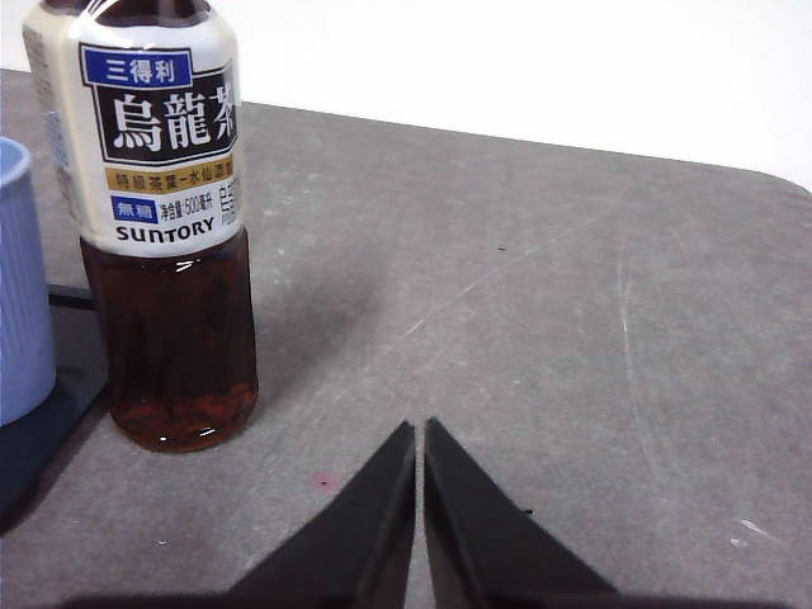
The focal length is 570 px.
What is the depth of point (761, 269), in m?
0.473
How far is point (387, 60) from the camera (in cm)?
64.5
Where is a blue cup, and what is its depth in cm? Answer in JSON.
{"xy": [27, 339], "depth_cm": 23.7}
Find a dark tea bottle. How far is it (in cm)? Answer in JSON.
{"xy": [136, 75], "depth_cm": 16.6}
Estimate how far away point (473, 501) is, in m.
0.086
